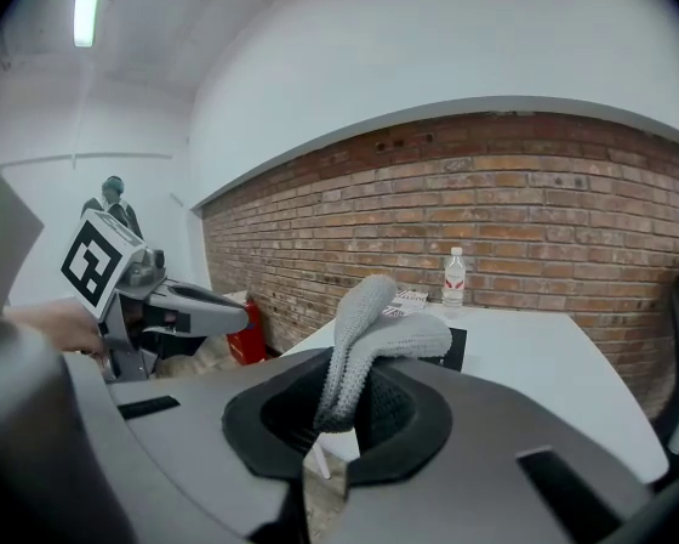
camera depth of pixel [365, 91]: 18.8 in
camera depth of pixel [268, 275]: 50.0 in
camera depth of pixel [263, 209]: 45.5 in
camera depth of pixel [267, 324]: 57.0 in
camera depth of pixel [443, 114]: 17.2 in
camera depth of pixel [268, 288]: 51.3 in
